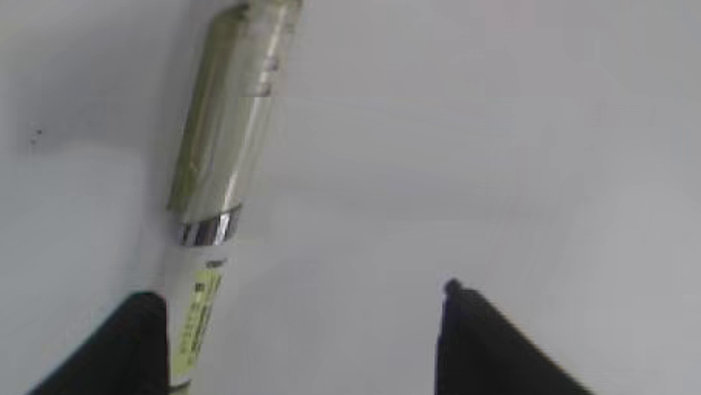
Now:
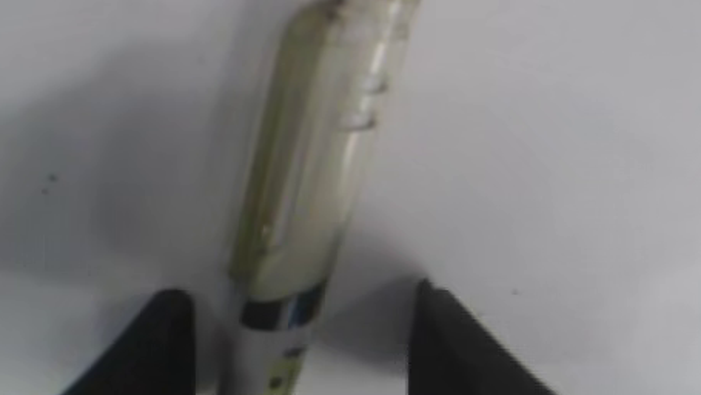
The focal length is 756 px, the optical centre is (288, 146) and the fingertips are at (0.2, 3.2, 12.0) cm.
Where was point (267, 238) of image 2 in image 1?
[195, 175]
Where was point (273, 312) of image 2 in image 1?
[200, 230]
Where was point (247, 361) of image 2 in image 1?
[178, 270]
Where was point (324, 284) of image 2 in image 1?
[240, 206]
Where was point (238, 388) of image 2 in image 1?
[168, 290]
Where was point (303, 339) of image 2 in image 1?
[223, 253]
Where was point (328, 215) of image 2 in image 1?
[240, 156]
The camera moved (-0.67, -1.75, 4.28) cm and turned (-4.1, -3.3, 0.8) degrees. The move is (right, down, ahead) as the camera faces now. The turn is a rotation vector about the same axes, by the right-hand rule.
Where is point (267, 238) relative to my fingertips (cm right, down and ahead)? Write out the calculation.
Same point in image 1: (195, 175)
Lens distortion: small
Corrected for the turn = (195, 175) rotated by (4.1, 3.3, -0.8) degrees = (239, 122)
Shift in y = 122 - 238 = -116 px
Pixels from centre = 122 - 146 = -24 px
Depth = (focal length × move down - pixels from centre × move ahead) / shift = (756 × (-1.75) - (-24) × 4.28) / (-116) = (-1323 - (-102.72)) / (-116) = -1220.28 / (-116) = 10.5 cm
Right of the camera = (x - centre x) × depth / focal length = (267 - 288) × 10.5 / 756 = -0.3 cm
Down from the camera = (y - centre y) × depth / focal length = (238 - 146) × 10.5 / 756 = 1.3 cm
From the fingertips = (right, down, depth) - fingertips = (-0.3, 1.3, 10.5) - (0.2, 3.2, 12.0) = (-0.5, -1.9, -1.5) cm
Would the fingertips close on that exact spot? no
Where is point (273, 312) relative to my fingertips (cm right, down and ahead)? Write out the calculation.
Same point in image 1: (200, 230)
Lens distortion: small
Corrected for the turn = (200, 230) rotated by (4.1, 3.3, -0.8) degrees = (245, 176)
Shift in y = 176 - 312 = -136 px
Pixels from centre = 176 - 146 = 30 px
Depth = (focal length × move down - pixels from centre × move ahead) / shift = (756 × (-1.75) - 30 × 4.28) / (-136) = (-1323 - 128.4) / (-136) = -1451.4 / (-136) = 10.7 cm
Right of the camera = (x - centre x) × depth / focal length = (273 - 288) × 10.7 / 756 = -0.2 cm
Down from the camera = (y - centre y) × depth / focal length = (312 - 146) × 10.7 / 756 = 2.3 cm
From the fingertips = (right, down, depth) - fingertips = (-0.2, 2.3, 10.7) - (0.2, 3.2, 12.0) = (-0.4, -0.9, -1.3) cm
Would the fingertips close on that exact spot? maybe
